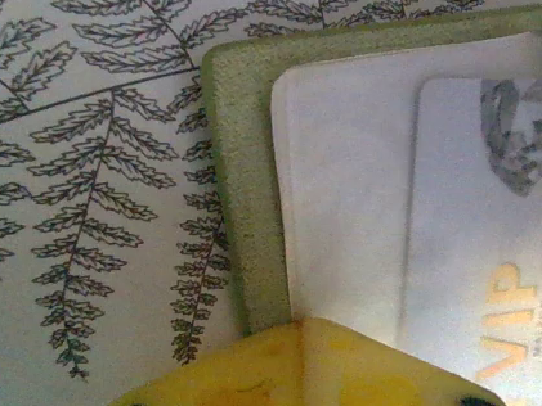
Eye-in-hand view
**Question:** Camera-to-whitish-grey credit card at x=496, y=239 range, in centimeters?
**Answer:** 9.6 cm

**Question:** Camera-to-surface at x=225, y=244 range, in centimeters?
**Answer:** 8.8 cm

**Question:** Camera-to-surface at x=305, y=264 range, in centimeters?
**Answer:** 8.8 cm

